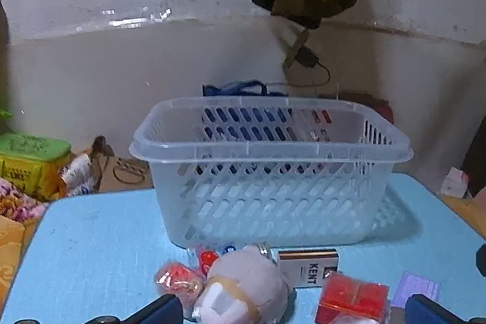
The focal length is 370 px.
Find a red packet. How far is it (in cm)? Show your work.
Location: (353, 299)
Endpoints: (320, 297), (385, 313)
Size in pixels = sqrt((385 - 320)**2 + (313 - 297)**2) = 67 px
Actual size ~ 5.7 cm
Distance = focal length * actual size / size in pixels = 370 * 5.7 / 67 = 31.5 cm
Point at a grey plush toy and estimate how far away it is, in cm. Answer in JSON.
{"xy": [243, 293], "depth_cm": 26.9}
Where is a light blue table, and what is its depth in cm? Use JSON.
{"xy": [97, 250], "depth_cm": 36.4}
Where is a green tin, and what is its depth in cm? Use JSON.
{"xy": [30, 161], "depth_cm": 84.7}
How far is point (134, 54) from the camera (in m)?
0.932
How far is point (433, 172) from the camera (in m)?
1.387
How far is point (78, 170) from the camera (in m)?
0.973
